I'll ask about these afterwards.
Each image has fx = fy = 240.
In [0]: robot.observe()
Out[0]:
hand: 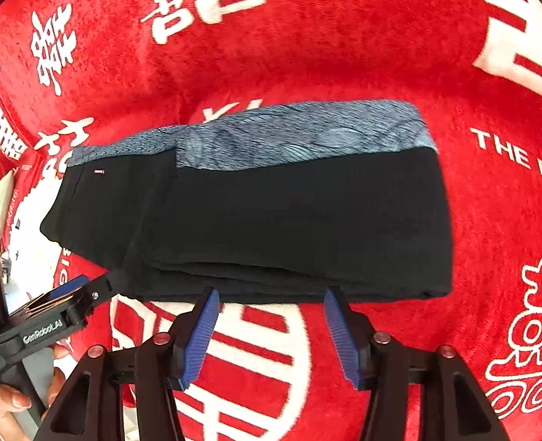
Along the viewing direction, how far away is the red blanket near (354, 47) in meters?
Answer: ~0.177 m
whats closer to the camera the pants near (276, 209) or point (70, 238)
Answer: the pants near (276, 209)
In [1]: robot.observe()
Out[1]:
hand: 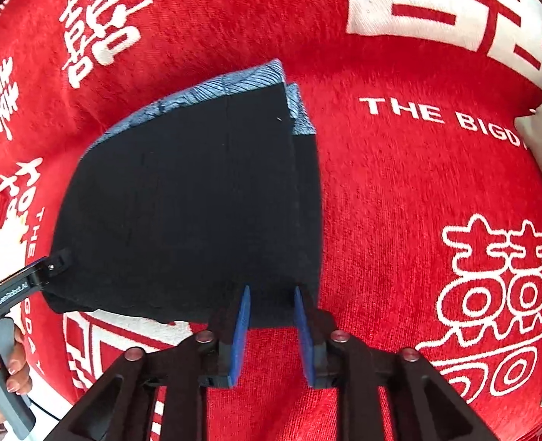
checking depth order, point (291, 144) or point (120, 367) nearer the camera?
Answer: point (120, 367)
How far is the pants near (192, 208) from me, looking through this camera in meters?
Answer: ~0.149 m
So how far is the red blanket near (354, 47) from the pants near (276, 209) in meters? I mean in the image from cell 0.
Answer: ~0.179 m
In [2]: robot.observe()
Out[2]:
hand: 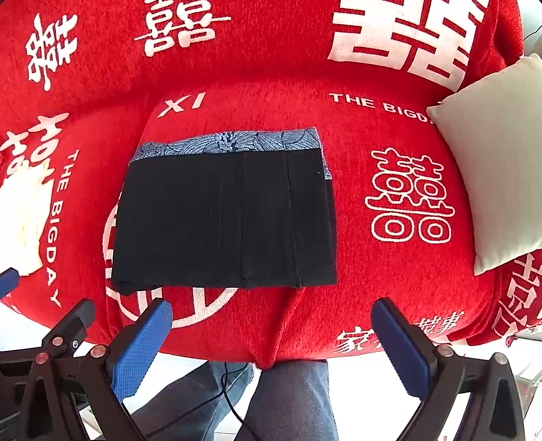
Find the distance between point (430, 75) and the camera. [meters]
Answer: ~0.365 m
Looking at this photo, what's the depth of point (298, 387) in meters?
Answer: ~0.294 m
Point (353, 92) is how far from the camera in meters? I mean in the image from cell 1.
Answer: ~0.219 m
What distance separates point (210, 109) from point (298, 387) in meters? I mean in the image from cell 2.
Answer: ~0.502 m
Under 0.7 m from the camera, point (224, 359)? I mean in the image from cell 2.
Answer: yes
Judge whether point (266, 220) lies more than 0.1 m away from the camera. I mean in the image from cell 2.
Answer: yes
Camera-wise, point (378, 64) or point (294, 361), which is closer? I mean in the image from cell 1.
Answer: point (294, 361)
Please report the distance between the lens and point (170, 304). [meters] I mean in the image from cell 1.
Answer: ~0.134 m
